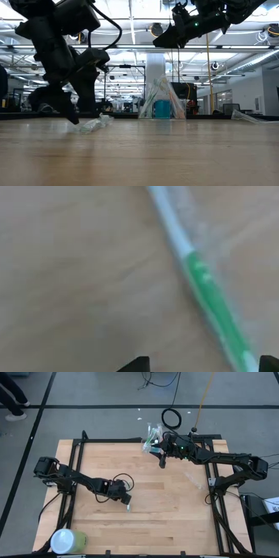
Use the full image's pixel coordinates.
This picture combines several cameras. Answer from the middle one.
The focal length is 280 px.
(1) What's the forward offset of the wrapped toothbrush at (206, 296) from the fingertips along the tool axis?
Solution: 2.4 centimeters.
